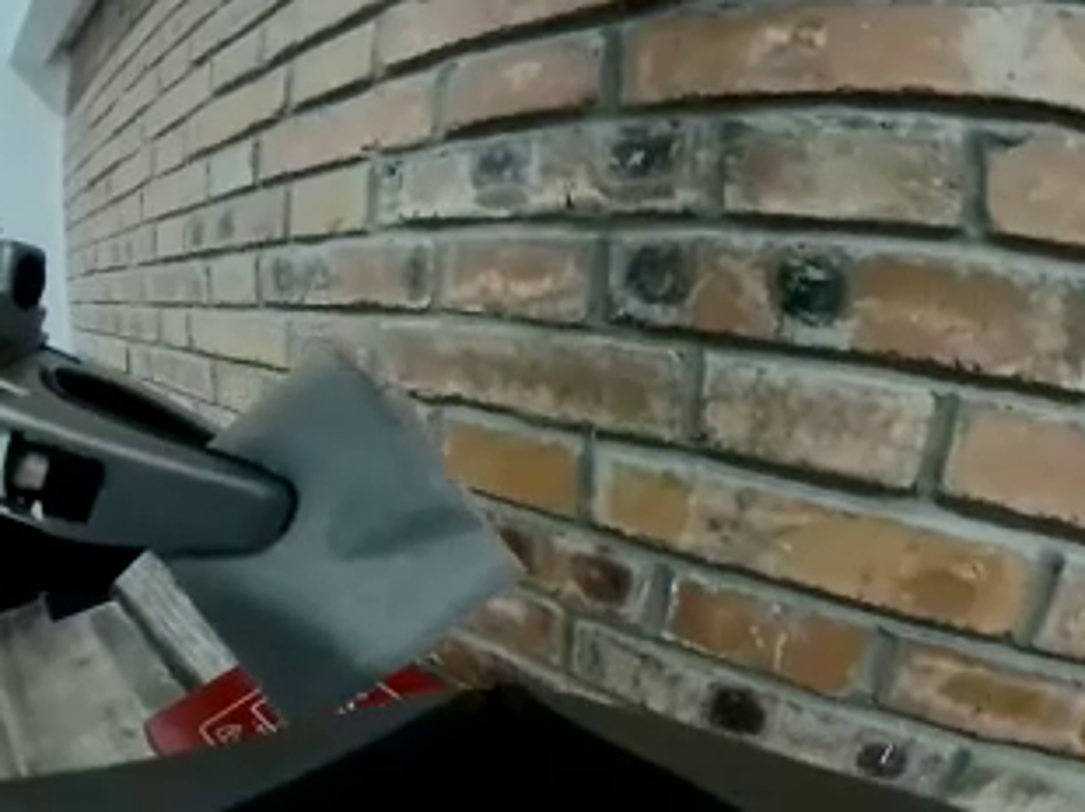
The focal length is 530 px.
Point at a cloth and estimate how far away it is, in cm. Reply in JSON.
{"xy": [351, 519], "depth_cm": 17.2}
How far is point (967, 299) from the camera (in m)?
0.178
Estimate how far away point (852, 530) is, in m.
0.227
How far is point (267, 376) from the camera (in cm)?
51.0
